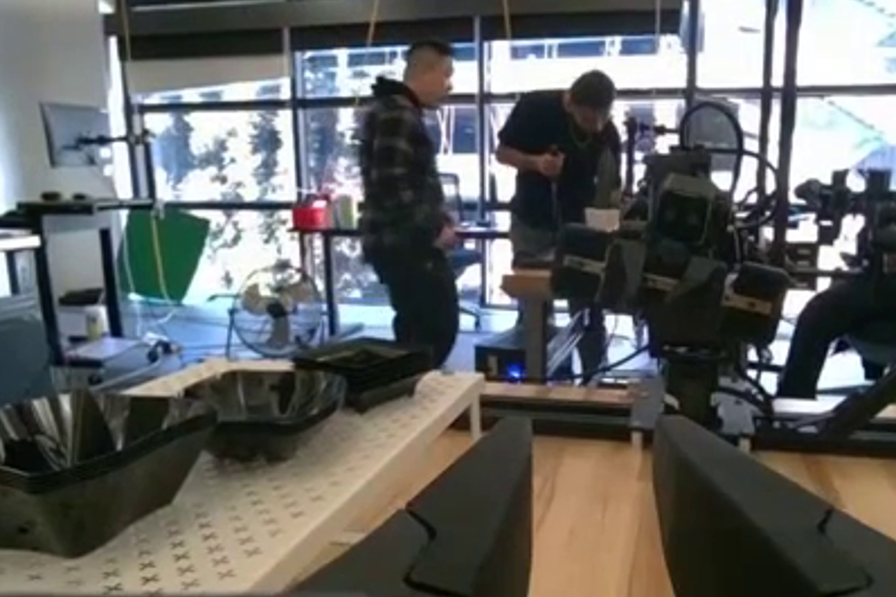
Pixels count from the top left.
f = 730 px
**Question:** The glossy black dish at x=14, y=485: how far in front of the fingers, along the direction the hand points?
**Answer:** about 10.9 cm

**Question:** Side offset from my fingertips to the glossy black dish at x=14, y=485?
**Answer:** 18.1 cm to the left

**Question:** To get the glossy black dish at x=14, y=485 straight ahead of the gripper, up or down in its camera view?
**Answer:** down

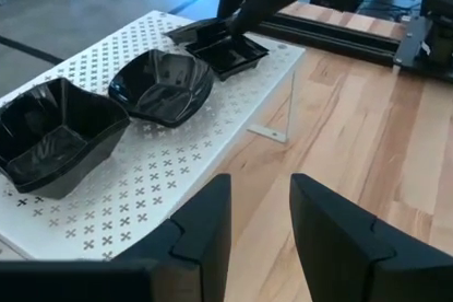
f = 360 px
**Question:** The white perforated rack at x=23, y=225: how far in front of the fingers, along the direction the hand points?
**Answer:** about 9.5 cm

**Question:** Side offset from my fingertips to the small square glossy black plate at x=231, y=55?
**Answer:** 1.0 cm to the left

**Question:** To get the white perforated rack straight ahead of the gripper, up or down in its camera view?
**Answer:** down

